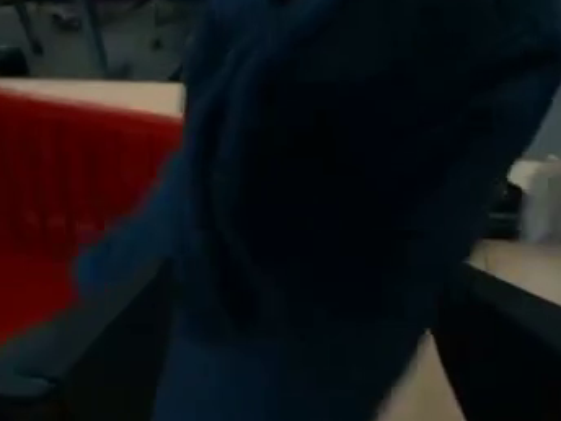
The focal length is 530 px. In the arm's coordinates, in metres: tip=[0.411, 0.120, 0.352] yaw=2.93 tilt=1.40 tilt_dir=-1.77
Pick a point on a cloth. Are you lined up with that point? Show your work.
Cloth: pixel (375, 62)
Where the gripper would land if it went straight down: (315, 298)
Offset right in the picture: about 0.014 m
Offset up in the picture: about 0.010 m
Picture right, in the arm's axes = (cos(yaw), sin(yaw)) = (cos(2.93), sin(2.93)) = (-0.978, 0.210)
Picture up, in the arm's axes = (-sin(yaw), cos(yaw)) = (-0.210, -0.978)
Move = offset right * picture right + offset up * picture up = 0.014 * (-0.978, 0.210) + 0.010 * (-0.210, -0.978) = (-0.016, -0.007) m
New position = tip + move = (0.411, 0.120) + (-0.016, -0.007) = (0.395, 0.113) m
Distance to move = sqrt((-0.016)^2 + (-0.007)^2) = 0.017 m
Lined up (within 0.02 m)? 0.017 < 0.02, so yes
